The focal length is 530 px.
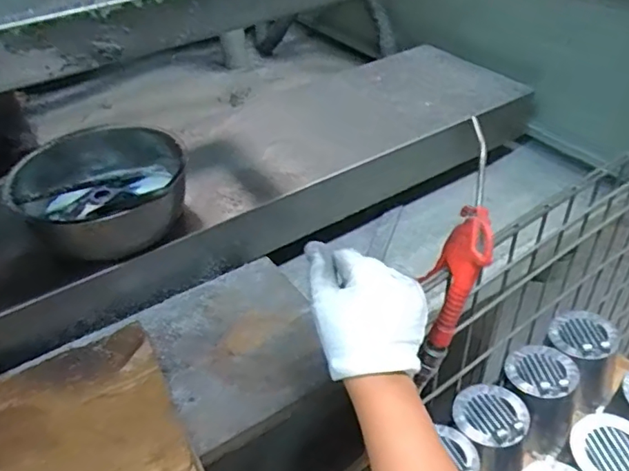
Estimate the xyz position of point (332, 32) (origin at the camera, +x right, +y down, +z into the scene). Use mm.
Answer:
(40, -468, 1222)

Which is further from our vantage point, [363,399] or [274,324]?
[274,324]

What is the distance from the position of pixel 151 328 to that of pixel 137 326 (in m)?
0.015

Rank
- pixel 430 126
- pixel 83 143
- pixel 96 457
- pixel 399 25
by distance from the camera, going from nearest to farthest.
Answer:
1. pixel 96 457
2. pixel 83 143
3. pixel 430 126
4. pixel 399 25

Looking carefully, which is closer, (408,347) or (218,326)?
(408,347)

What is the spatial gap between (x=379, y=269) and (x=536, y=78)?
2.004ft

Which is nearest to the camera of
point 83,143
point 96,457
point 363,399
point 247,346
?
point 363,399

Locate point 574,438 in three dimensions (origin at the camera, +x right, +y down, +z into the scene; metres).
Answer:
(0.296, 0.231, 0.603)

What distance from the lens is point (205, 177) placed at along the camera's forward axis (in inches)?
26.34

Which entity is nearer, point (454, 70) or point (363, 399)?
point (363, 399)

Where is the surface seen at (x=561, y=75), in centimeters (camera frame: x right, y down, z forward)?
(38.7, -25.1, 83.2)

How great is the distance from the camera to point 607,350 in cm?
67.8

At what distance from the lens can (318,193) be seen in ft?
2.272

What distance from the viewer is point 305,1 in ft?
1.473

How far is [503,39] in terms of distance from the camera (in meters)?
0.892

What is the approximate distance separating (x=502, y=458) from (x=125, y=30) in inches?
25.16

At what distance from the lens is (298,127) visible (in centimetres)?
78.1

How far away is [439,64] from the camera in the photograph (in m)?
0.905

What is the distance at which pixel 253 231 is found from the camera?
25.84 inches

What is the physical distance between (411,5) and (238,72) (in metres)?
0.401

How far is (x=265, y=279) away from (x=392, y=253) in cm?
20.9

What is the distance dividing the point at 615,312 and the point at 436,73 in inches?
20.51

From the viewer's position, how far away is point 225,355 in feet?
1.753
